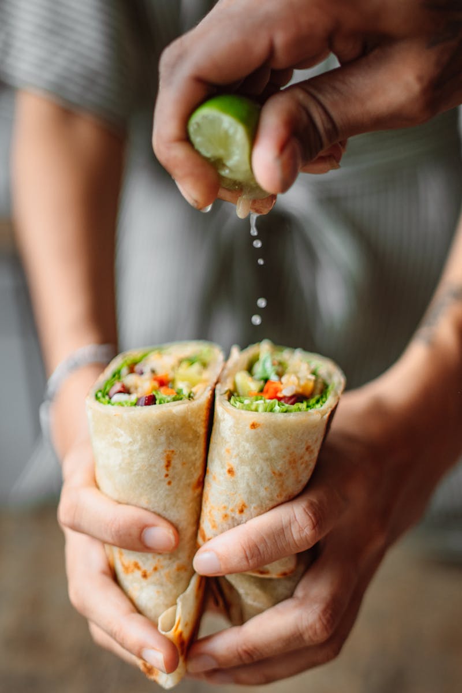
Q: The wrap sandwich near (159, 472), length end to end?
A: Roughly 6.3 in.
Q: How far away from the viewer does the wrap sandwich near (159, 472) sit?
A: Roughly 18.0 in.
